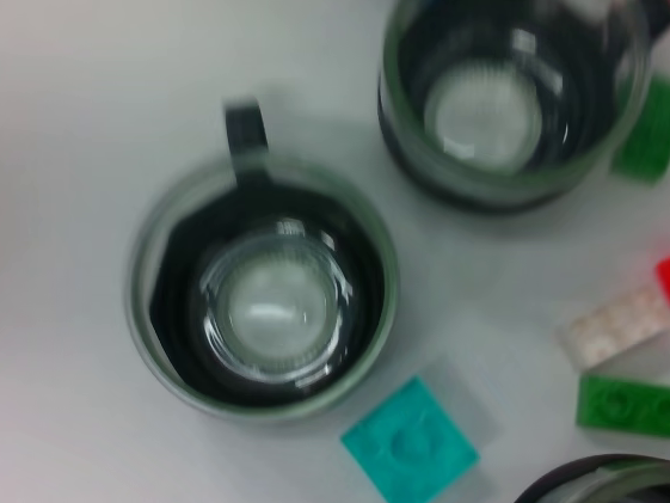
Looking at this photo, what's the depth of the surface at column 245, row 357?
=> 23.8 centimetres.
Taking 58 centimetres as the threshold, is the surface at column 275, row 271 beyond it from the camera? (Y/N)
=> N.
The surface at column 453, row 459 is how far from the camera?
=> 23.2 centimetres.
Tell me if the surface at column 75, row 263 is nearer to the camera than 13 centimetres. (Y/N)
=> N.
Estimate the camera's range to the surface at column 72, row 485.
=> 23.5 centimetres.
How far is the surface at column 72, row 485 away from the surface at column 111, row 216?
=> 8.9 centimetres.
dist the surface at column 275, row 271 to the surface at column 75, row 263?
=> 6.9 centimetres.
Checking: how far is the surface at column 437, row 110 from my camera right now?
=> 25.8 centimetres.
